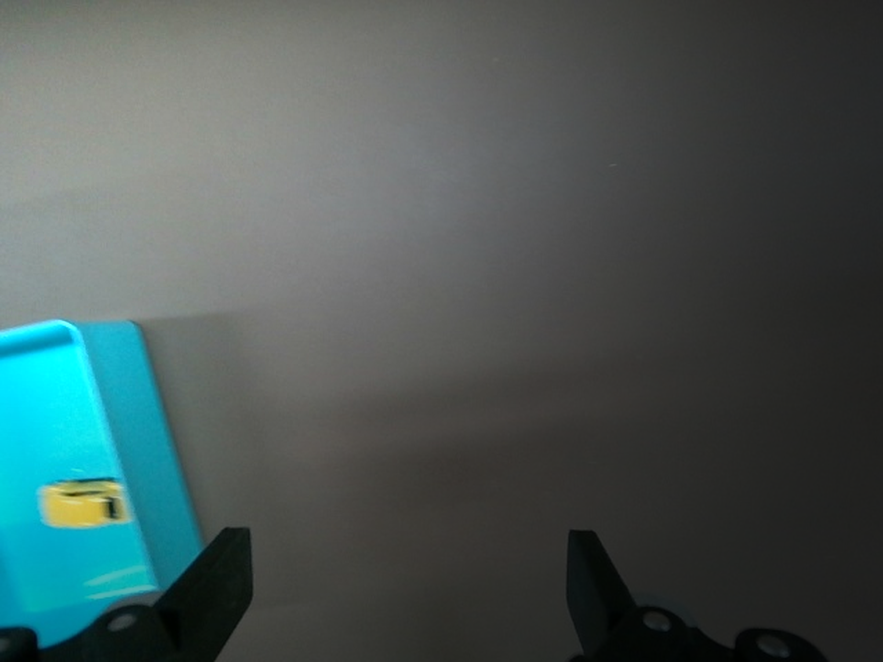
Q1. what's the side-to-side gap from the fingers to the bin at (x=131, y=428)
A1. 28.8 cm left

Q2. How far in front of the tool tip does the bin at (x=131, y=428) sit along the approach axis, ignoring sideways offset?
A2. 33.5 cm

